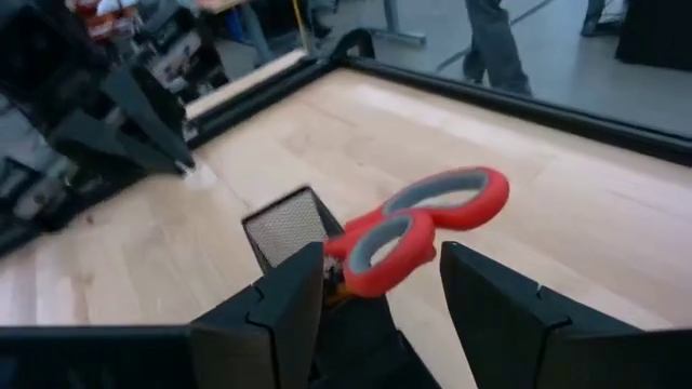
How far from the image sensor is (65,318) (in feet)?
1.129

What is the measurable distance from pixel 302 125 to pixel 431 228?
0.419 meters

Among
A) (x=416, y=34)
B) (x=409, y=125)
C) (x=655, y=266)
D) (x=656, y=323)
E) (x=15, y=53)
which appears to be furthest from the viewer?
(x=416, y=34)

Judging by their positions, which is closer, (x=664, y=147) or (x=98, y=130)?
(x=98, y=130)

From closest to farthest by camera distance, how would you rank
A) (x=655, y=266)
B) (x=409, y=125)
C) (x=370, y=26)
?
1. (x=655, y=266)
2. (x=409, y=125)
3. (x=370, y=26)

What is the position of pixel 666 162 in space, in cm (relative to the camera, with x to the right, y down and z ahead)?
(28.7, -2.9, 31.3)

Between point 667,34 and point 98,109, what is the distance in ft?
7.908

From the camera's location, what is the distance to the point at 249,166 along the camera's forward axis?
46.8 centimetres

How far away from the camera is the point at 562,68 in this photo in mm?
2005

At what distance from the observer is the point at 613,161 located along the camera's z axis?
32.8 centimetres

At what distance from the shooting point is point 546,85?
1.909 meters

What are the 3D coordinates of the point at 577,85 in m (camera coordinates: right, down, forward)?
(1.224, -0.579, 1.849)

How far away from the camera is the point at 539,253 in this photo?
10.94 inches

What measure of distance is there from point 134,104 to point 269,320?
219mm

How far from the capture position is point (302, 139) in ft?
1.590

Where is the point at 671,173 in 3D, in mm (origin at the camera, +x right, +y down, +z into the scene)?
(284, -18, 304)

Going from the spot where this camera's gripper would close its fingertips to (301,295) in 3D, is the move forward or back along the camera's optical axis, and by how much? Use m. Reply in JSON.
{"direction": "back", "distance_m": 0.033}

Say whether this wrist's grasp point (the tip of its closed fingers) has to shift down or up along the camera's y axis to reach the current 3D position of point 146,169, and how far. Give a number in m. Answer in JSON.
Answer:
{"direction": "up", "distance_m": 0.035}

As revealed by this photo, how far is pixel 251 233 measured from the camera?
9.44 inches

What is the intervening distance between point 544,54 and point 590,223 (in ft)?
7.603

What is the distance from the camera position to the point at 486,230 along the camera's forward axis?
305 millimetres

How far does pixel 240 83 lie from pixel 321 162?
1.107ft

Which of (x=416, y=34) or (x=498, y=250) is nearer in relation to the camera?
(x=498, y=250)

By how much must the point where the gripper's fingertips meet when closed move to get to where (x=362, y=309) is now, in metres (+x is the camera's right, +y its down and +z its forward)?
(-0.003, 0.043, 0.077)

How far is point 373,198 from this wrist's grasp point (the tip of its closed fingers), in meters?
0.259

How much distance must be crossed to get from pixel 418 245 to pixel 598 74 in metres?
2.312

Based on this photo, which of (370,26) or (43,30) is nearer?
(43,30)
